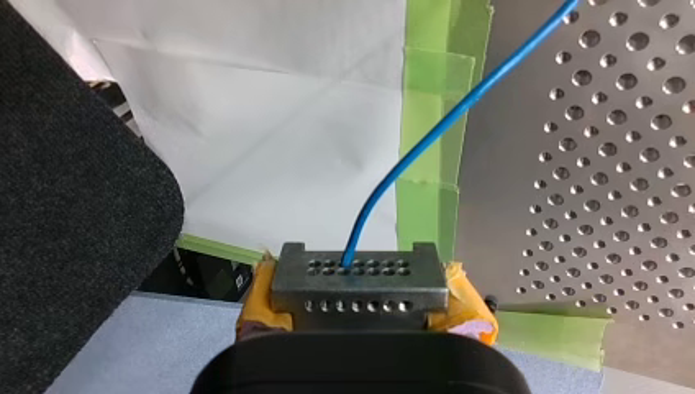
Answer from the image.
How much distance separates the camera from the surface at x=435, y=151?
Approximately 310 millimeters
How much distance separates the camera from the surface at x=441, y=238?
Approximately 361 millimeters
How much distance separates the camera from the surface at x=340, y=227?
Approximately 395 millimeters
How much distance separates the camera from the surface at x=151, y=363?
Approximately 509 millimeters
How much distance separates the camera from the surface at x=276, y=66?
Approximately 321 millimeters
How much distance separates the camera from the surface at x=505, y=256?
Approximately 348 millimeters
